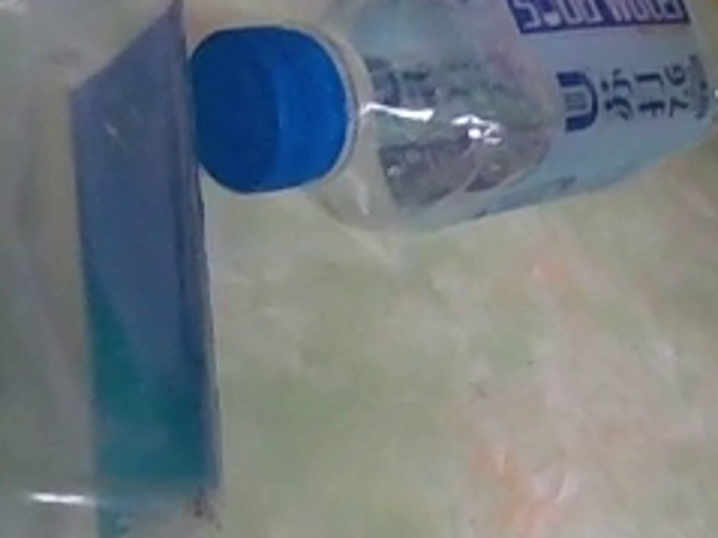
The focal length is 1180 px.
The span of the blue label from edge to edge is 2.0 cm.
